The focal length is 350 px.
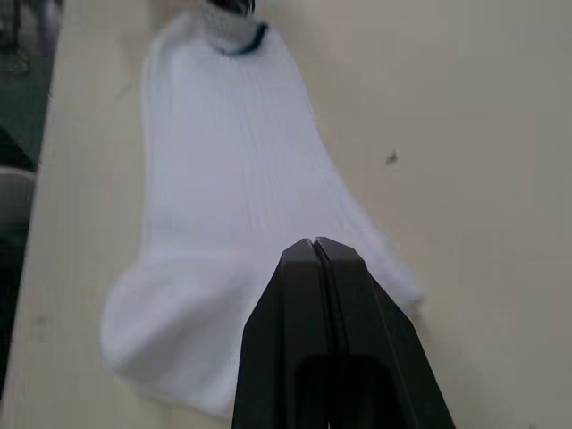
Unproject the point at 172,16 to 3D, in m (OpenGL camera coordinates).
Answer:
(-0.074, 0.130, -0.230)

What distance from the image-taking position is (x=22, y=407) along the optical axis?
112 millimetres

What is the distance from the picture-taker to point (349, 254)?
80mm

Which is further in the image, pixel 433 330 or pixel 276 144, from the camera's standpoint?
pixel 276 144

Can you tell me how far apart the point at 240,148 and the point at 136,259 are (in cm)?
6.7

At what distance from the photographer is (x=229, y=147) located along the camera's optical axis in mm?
164

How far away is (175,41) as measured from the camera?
214 millimetres

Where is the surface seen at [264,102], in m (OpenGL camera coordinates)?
(-0.010, 0.057, -0.180)

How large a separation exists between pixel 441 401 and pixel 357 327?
0.017 meters

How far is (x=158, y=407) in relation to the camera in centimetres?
10.6

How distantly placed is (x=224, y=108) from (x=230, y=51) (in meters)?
0.049

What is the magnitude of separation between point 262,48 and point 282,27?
2.5 cm

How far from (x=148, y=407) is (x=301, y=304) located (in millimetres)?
75

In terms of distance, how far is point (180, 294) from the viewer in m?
0.111

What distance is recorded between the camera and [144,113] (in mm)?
182

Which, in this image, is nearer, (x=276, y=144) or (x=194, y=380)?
(x=194, y=380)

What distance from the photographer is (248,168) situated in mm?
156

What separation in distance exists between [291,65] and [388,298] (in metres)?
0.162

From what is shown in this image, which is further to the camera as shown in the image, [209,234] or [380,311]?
[209,234]

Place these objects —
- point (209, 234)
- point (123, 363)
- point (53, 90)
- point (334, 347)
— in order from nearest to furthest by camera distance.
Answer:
1. point (334, 347)
2. point (123, 363)
3. point (209, 234)
4. point (53, 90)

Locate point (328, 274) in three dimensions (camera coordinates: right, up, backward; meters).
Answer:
(0.009, -0.013, -0.072)

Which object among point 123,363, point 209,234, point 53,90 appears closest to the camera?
point 123,363

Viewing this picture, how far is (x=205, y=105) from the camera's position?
0.181 meters
